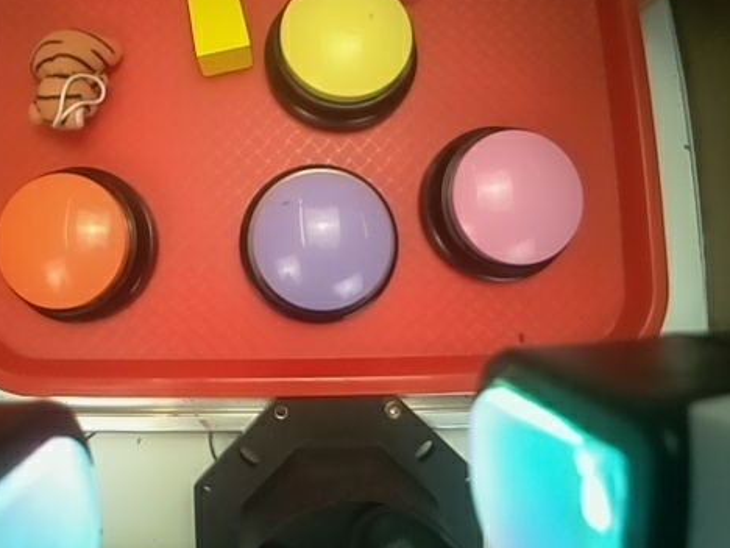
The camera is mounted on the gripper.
How far away from the viewer does the surface at column 538, row 11 sit? Answer in cm. Digits only.
32.0
Can you tell how far the surface at column 384, row 408 is from the camera? Answer in cm. Digits only.
27.5
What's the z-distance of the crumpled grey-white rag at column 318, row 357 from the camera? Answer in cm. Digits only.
can't see any crumpled grey-white rag
